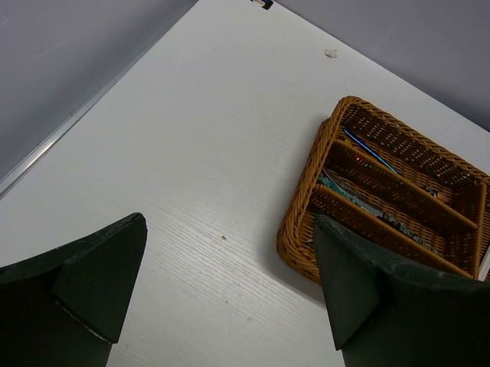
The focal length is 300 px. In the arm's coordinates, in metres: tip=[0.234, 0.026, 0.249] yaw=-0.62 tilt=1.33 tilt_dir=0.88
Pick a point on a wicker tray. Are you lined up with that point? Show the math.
Wicker tray: at (295, 229)
Spot straight below the gripper: (178, 281)
Offset right in the image ≈ 0.127 m
Offset up in the image ≈ 0.058 m
Image right, in the arm's axes = (cos(yaw), sin(yaw)) = (cos(-0.62), sin(-0.62)) = (0.814, -0.581)
Image up, in the arm's axes = (-sin(yaw), cos(yaw)) = (0.581, 0.814)
Move = offset right · image right + offset up · image up = 0.127 · (0.814, -0.581) + 0.058 · (0.581, 0.814) = (0.137, -0.027) m
Goal = tip + move = (0.234, 0.026) + (0.137, -0.027) = (0.371, -0.001) m
Length of the move = √(0.137² + (-0.027)²) = 0.140 m
Lined up (within 0.02 m)? 0.140 ≥ 0.02, so no
